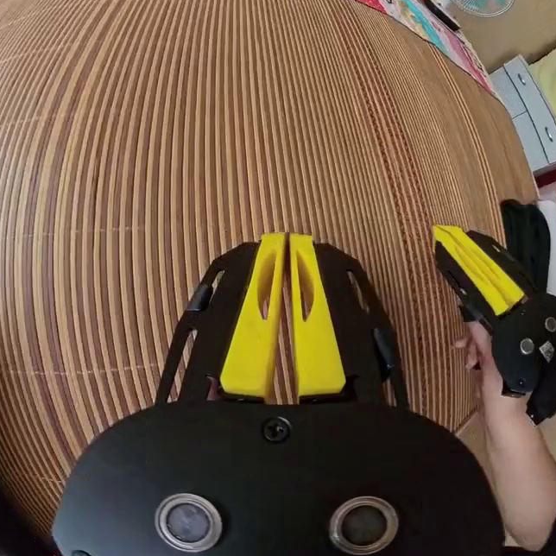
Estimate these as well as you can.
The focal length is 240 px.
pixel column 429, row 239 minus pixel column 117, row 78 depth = 134 millimeters.
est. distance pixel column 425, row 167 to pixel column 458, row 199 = 94 millimeters.
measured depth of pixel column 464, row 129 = 346 millimeters.
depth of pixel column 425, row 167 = 271 millimeters.
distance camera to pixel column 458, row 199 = 305 millimeters.
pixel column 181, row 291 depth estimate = 148 millimeters.
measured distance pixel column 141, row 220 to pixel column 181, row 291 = 52 millimeters.
